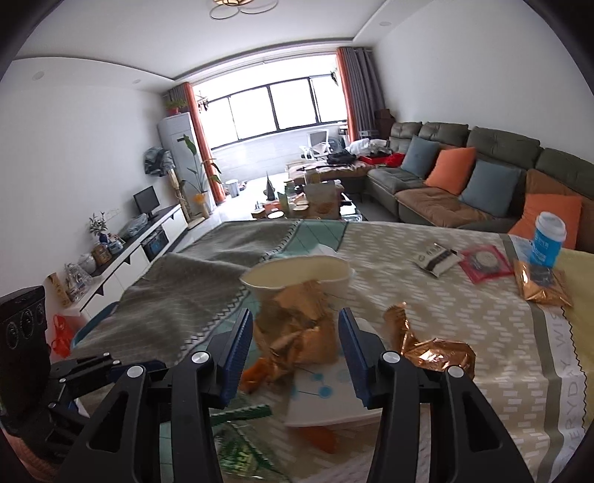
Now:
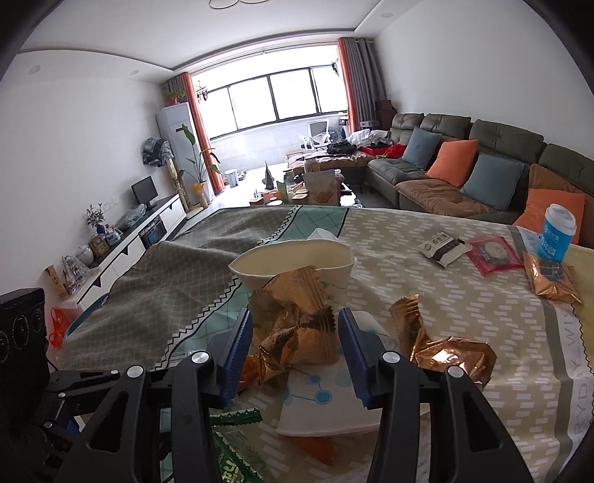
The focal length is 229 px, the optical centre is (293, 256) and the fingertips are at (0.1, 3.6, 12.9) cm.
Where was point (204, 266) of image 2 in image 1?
[212, 278]
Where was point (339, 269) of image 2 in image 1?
[338, 281]
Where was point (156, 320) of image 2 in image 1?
[168, 328]
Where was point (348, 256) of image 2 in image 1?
[346, 270]
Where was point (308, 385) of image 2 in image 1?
[312, 382]
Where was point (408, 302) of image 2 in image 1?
[397, 309]
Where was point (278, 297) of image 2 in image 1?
[285, 306]
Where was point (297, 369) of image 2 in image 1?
[302, 368]
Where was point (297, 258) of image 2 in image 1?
[301, 272]
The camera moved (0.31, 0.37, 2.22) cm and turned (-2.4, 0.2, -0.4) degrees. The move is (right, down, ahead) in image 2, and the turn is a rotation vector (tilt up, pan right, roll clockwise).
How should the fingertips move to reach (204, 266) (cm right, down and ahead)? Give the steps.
In image 1: (212, 278)
Lens distortion: small
Corrected for the turn = (212, 278) rotated by (2.4, -0.2, 0.4) degrees = (211, 268)
Parallax in x = 211 - 204 = 7 px, too small to triangulate
Depth ≈ 30.1 cm
Right of the camera ≈ -12.3 cm
Down from the camera ≈ 1.5 cm
From the fingertips = (right, down, depth) - fingertips = (-12.3, 1.5, 30.1) - (0.1, 3.6, 12.9) = (-12.4, -2.1, 17.2) cm
Would closing now pinch that exact spot? no
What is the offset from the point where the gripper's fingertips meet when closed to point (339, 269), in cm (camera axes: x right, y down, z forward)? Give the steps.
In image 1: (338, 281)
Lens distortion: small
Corrected for the turn = (338, 281) rotated by (2.4, -0.2, 0.4) degrees = (337, 272)
Parallax in y = 272 - 269 = 3 px, too small to triangulate
Depth ≈ 15.0 cm
Right of the camera = (x - centre x) * depth / focal length = (339 - 293) * 15.0 / 229 = 3.0 cm
Down from the camera = (y - centre y) * depth / focal length = (269 - 256) * 15.0 / 229 = 0.9 cm
From the fingertips = (right, down, depth) - fingertips = (3.0, 0.9, 15.0) - (0.1, 3.6, 12.9) = (2.9, -2.7, 2.1) cm
Would closing now pinch that exact spot? no
